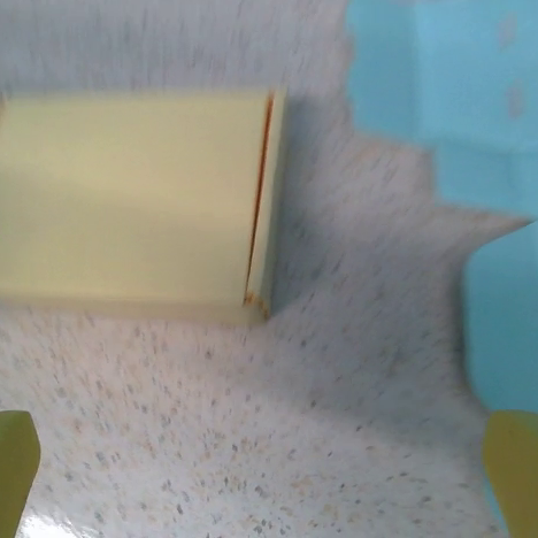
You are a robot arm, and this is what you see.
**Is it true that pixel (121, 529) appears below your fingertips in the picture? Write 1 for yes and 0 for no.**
1

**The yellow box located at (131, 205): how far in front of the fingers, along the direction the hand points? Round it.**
0.12 meters

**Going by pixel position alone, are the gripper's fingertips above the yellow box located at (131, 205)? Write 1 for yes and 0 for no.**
0

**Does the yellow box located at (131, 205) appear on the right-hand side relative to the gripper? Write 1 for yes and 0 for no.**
0

